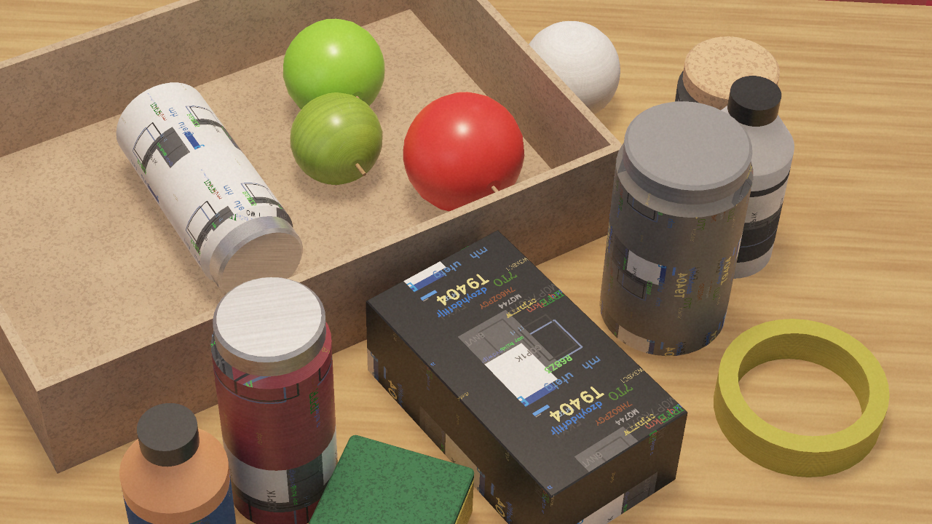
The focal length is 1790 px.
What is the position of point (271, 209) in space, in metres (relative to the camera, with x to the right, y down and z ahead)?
(-0.116, -0.031, 1.076)

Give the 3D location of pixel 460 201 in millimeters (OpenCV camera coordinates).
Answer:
(-3, -37, 1117)

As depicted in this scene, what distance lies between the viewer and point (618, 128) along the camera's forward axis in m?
1.215

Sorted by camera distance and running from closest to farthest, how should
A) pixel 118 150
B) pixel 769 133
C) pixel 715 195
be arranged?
pixel 715 195
pixel 769 133
pixel 118 150

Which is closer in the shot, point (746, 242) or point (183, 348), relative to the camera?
point (183, 348)

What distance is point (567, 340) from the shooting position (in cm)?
100.5

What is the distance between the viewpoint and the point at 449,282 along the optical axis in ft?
3.385

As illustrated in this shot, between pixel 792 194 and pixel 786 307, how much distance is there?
0.100 metres

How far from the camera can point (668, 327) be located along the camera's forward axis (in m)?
1.054

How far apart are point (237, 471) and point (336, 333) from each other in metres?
0.134

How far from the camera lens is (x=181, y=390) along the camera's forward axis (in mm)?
1023

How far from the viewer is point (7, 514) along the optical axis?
0.994 m

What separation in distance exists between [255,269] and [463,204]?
0.138m

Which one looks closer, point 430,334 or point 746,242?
point 430,334

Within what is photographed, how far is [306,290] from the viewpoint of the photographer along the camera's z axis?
911mm

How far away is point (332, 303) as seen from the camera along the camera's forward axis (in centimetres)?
104.4

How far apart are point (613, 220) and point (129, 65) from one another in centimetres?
35.9
